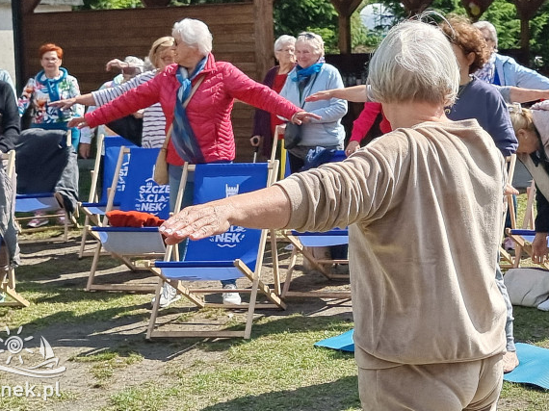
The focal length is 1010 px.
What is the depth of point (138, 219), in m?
6.21
